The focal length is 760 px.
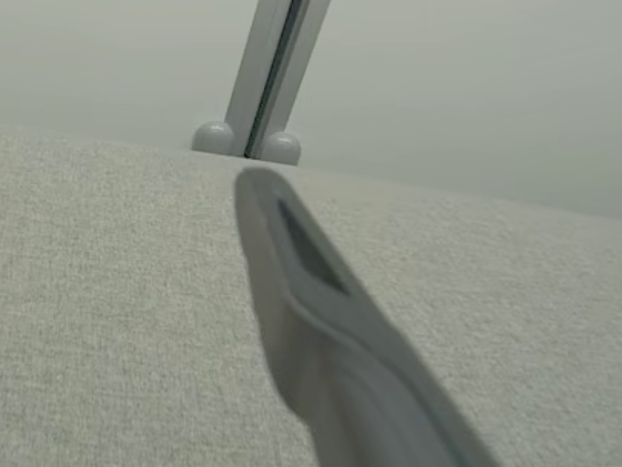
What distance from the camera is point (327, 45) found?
0.749 m

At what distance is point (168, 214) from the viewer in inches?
14.81

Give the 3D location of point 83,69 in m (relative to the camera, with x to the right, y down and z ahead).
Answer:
(-0.220, -0.159, 0.706)

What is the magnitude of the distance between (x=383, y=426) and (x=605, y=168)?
0.877 m

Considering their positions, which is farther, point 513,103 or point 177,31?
point 513,103

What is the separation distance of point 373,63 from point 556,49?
0.176 metres

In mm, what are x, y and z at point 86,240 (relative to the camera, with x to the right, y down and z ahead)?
(-102, 5, 337)

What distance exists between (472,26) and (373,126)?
135mm

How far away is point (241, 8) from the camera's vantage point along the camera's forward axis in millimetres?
706

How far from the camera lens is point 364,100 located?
79.3 centimetres

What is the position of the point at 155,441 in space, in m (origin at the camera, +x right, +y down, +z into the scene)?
(-0.053, 0.071, 0.260)

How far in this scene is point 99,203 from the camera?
36.5 centimetres

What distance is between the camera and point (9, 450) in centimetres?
23.6

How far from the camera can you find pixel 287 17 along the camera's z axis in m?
0.733

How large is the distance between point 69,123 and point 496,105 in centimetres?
43.6

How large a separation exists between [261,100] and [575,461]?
1.732ft

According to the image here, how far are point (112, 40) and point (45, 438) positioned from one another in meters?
0.526

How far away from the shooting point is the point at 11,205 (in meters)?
0.343

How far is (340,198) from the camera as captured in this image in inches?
17.86
